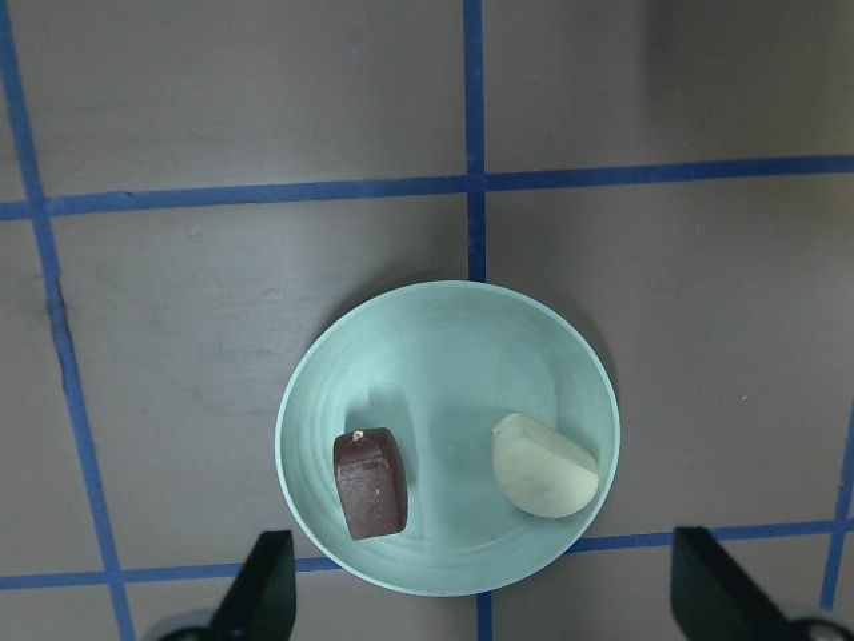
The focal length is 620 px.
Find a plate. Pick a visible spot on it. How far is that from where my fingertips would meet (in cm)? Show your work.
Where the fingertips would meet: at (478, 545), depth ≈ 16.0 cm
Plate: at (431, 361), depth ≈ 36.4 cm
Ahead = object depth - fingertip depth = 36.4 - 16.0 = 20.4 cm
Right of the fingertips ≈ -1.2 cm
Down from the fingertips ≈ -3.5 cm
Straight-line distance = √(ahead² + right² + down²) = √(20.4² + (-1.2)² + (-3.5)²) = 20.7 cm
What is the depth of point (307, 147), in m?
0.332
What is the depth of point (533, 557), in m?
0.381
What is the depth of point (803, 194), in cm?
34.9
